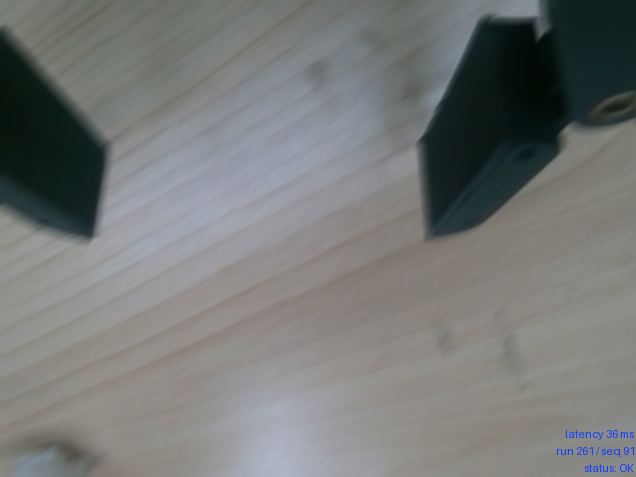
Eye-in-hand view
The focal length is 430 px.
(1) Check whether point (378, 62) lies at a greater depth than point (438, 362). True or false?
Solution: False.
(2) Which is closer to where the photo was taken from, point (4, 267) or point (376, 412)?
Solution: point (4, 267)
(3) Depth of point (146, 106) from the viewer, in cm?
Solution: 12.5
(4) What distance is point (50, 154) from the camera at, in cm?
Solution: 8.1
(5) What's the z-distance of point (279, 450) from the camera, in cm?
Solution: 19.3
